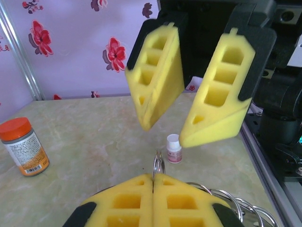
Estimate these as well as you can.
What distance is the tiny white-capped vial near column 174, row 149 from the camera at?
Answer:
approximately 0.336 m
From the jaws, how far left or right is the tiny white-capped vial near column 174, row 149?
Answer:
right by 0.037 m
